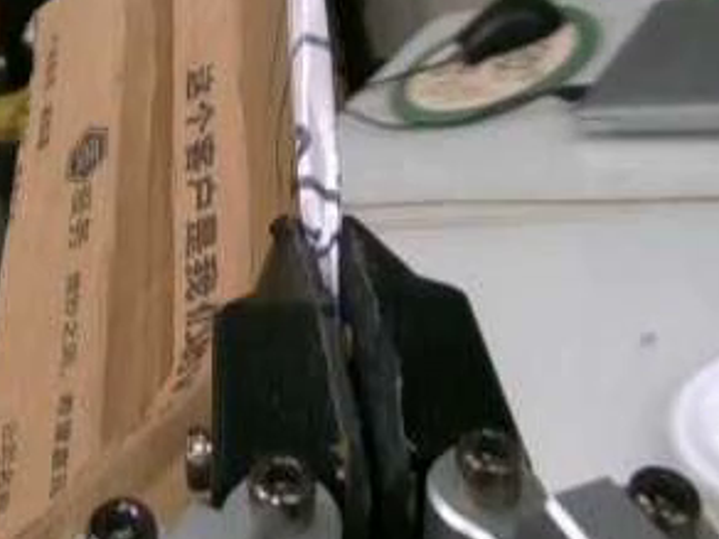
Q: At what distance from the camera does the card at pixel (161, 158) appear in cm? Leave out the unit.
A: 17.8
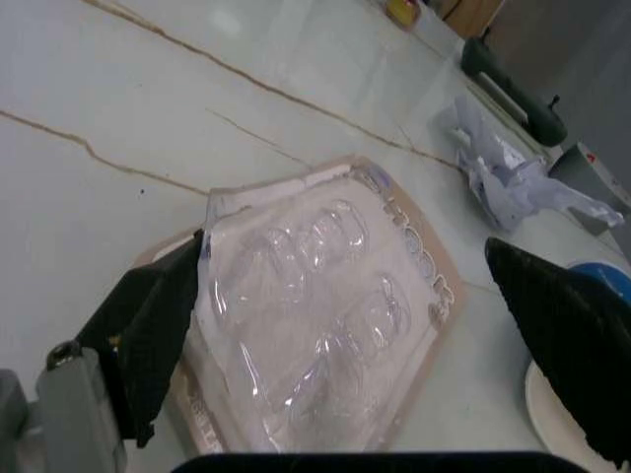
Q: At what distance from the camera does the packet at pixel (325, 315) appear in cm? Leave out the unit.
A: 16.7
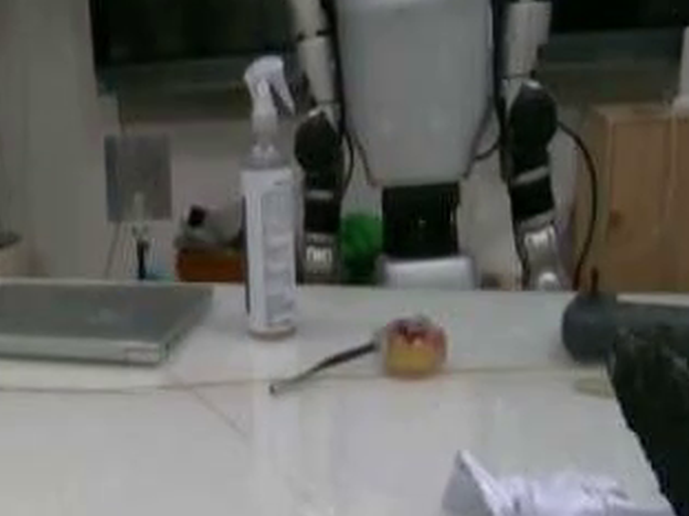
Q: At what distance from the camera does the point at (277, 312) appear in cm? Leave out the unit.
A: 75.6
